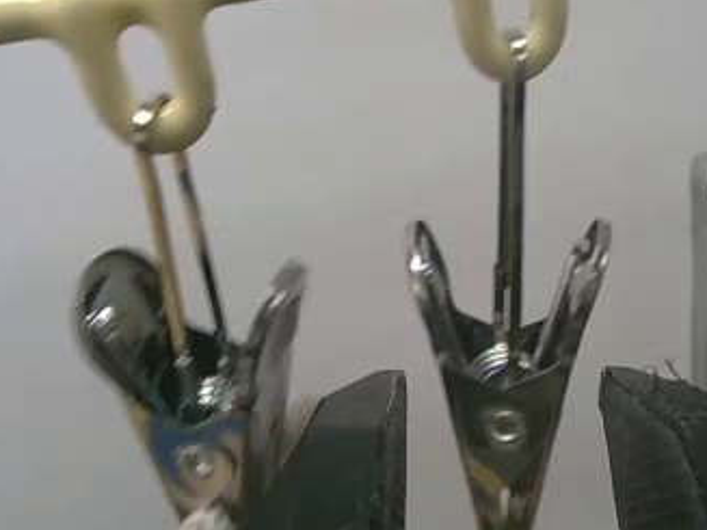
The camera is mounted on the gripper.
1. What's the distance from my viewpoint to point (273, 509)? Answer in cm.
7.4
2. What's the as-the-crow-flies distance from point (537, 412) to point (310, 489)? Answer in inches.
2.5
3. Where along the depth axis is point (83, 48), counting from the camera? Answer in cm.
13.7
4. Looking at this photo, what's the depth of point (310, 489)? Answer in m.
0.075
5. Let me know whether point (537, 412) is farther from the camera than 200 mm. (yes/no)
no
